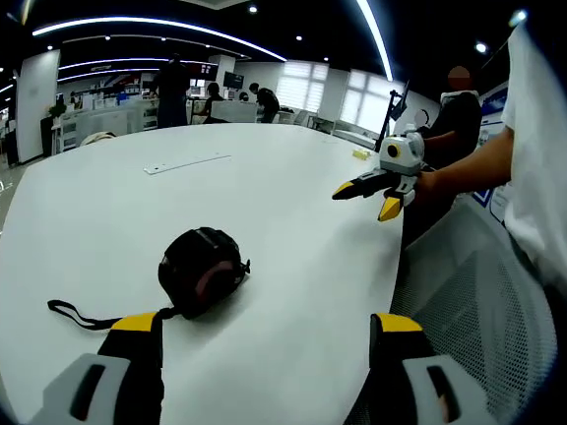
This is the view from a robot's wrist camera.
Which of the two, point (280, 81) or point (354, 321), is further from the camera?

Point (280, 81).

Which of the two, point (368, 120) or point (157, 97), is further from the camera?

Point (368, 120).

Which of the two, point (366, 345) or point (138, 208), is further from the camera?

Point (138, 208).

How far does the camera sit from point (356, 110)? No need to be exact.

Around 5.1 metres.

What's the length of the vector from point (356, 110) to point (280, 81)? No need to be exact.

Around 2.8 metres.

